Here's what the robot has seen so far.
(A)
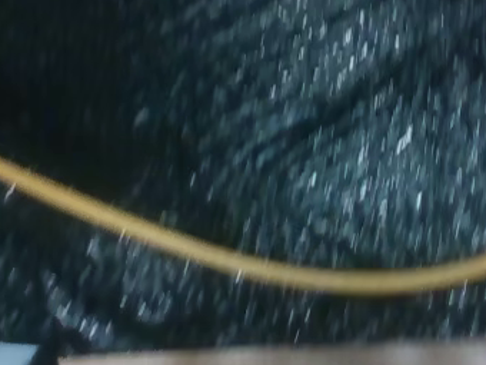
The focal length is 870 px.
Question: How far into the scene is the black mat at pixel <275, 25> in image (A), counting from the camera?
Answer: 36 cm

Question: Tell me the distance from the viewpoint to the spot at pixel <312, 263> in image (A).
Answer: 34 cm

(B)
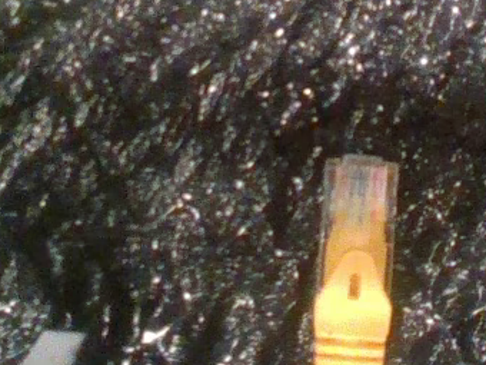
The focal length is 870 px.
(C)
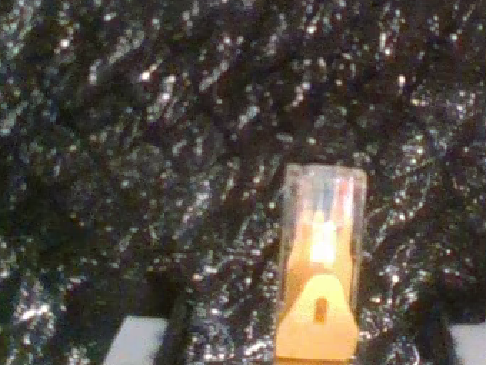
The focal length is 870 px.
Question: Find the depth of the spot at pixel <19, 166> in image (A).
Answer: 36 cm

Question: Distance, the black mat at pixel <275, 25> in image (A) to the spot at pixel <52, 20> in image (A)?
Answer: 9 cm

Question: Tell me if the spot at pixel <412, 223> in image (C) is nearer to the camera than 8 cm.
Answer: no

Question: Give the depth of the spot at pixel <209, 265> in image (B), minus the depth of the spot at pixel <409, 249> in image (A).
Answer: -19 cm

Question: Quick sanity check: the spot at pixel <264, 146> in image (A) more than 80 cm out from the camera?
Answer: no

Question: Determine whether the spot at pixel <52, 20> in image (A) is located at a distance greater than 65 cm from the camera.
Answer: no

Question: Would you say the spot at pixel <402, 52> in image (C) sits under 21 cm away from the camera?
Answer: yes

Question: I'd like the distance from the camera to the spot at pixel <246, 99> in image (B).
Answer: 13 cm

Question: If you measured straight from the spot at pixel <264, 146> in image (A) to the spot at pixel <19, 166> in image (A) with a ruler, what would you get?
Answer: 10 cm

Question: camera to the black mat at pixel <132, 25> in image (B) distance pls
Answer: 13 cm

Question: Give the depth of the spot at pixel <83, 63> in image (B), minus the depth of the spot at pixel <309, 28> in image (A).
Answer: -23 cm

